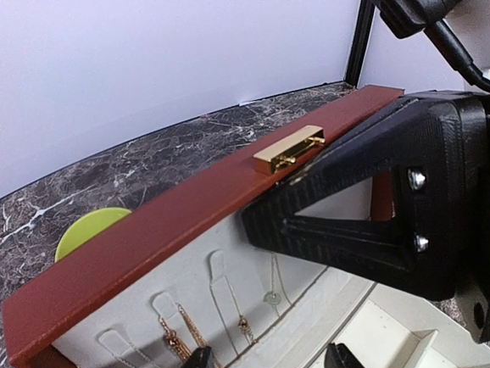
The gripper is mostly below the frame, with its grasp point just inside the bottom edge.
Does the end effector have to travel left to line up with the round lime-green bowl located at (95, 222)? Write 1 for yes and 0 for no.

1

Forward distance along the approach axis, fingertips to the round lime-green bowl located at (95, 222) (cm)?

That'd be 20.0 centimeters.

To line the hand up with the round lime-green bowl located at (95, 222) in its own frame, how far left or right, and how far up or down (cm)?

Move the gripper 19.9 centimeters left and 5.3 centimeters down.

